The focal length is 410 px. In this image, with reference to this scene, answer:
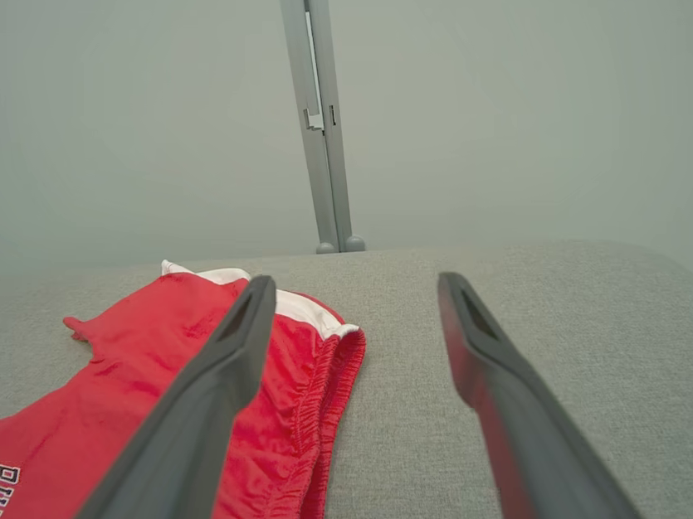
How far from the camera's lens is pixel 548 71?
2.102 ft

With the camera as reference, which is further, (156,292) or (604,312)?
(156,292)

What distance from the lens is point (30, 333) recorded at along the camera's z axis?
0.397m

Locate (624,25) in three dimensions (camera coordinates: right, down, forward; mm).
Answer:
(421, -355, 601)

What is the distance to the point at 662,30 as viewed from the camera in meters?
0.600

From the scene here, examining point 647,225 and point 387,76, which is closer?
point 387,76

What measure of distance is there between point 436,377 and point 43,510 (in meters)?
0.259

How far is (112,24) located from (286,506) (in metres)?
0.760

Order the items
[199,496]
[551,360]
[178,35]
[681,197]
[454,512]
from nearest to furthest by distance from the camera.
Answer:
[199,496], [454,512], [551,360], [178,35], [681,197]

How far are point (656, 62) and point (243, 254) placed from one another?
781mm

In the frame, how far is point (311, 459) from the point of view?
221 millimetres

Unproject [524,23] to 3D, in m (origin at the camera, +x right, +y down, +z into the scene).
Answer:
(0.271, -0.359, 0.611)

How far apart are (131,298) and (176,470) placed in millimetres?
400

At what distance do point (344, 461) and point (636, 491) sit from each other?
0.158 m

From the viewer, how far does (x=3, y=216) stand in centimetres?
83.4

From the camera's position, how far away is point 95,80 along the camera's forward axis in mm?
688

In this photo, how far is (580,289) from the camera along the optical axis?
38.2cm

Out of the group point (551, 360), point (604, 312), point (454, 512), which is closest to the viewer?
point (454, 512)

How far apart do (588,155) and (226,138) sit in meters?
0.630

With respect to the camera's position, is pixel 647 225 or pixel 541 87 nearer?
pixel 541 87

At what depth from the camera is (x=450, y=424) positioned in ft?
0.860

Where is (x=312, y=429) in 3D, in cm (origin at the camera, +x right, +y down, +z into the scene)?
(-1.9, 10.0, 24.0)

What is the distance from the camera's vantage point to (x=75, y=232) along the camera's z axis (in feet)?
2.747
